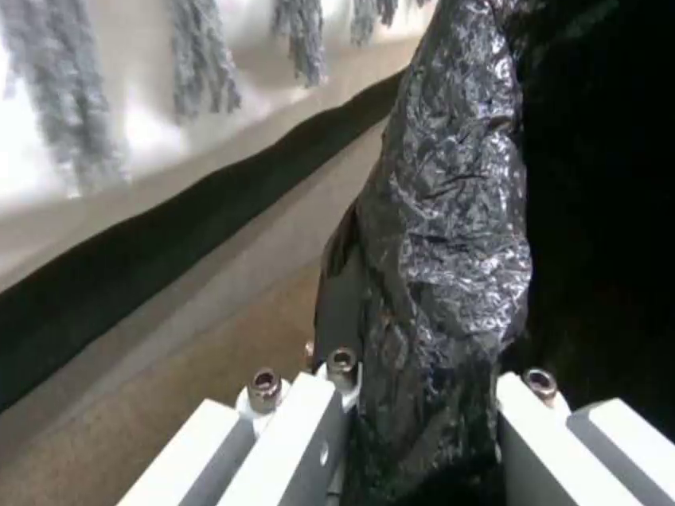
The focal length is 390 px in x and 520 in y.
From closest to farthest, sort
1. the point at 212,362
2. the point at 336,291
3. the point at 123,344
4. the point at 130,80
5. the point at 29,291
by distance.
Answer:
1. the point at 336,291
2. the point at 130,80
3. the point at 29,291
4. the point at 123,344
5. the point at 212,362

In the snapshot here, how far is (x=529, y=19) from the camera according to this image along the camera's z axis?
0.449 ft

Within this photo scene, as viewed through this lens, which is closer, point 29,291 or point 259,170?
point 29,291

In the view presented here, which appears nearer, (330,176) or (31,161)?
(31,161)

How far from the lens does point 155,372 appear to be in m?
0.422

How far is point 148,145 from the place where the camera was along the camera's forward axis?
0.211 m

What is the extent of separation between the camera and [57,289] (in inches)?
11.79

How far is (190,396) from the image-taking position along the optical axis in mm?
416

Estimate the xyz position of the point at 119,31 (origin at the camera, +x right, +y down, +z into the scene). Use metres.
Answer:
(-0.098, -0.075, 0.177)

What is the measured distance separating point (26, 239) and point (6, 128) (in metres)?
0.052

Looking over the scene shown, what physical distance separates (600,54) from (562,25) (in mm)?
24

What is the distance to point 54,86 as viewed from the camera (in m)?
0.127

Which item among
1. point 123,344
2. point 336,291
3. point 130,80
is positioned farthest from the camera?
point 123,344

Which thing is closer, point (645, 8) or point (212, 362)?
point (645, 8)

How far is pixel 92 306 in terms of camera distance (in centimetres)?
32.3

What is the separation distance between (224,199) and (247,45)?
16.2 cm

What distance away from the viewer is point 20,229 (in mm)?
180

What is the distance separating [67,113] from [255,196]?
0.265m

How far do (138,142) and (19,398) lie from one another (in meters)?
0.222

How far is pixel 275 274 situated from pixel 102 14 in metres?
0.337

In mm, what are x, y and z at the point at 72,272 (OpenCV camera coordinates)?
(-204, 11, 300)

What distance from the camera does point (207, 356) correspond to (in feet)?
1.454

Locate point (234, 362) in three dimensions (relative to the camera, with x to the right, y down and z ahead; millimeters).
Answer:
(-118, 94, 447)
